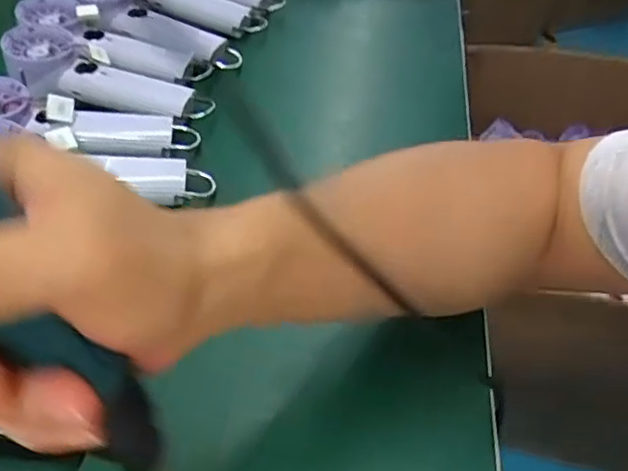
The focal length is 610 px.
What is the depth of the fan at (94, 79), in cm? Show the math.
Edges: (4, 64), (211, 101)
Actual size ≈ 19.4 cm
Size in pixels = sqrt((211 - 4)^2 + (101 - 64)^2) = 210 px
Depth = focal length * actual size / size in pixels = 610 * 19.4 / 210 = 56.4 cm
